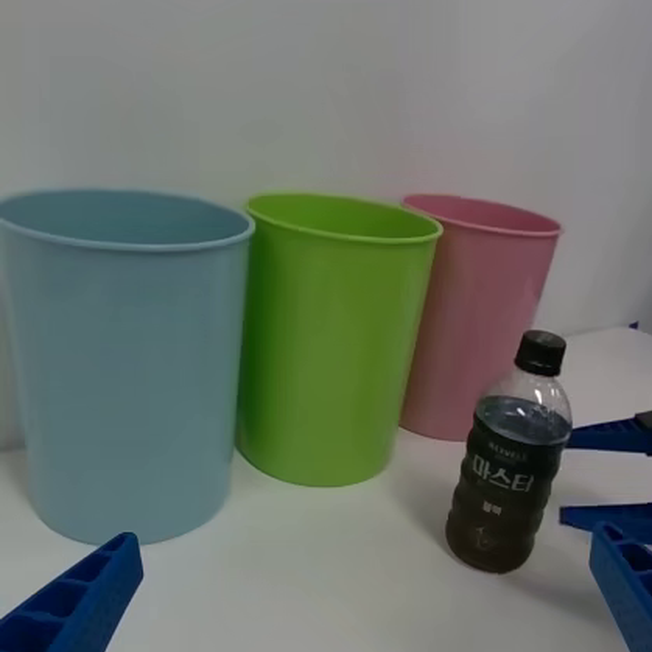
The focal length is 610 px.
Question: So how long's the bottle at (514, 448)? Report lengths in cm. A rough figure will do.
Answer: Around 17 cm, longest side.

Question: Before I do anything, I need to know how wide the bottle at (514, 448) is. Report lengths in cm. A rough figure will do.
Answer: My estimate is 6 cm.

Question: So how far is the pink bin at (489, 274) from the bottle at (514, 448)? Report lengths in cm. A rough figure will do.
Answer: My estimate is 20 cm.

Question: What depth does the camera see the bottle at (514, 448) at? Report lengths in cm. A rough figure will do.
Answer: Somewhere near 40 cm.

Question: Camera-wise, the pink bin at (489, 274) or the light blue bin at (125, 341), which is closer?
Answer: It looks like the light blue bin is nearer.

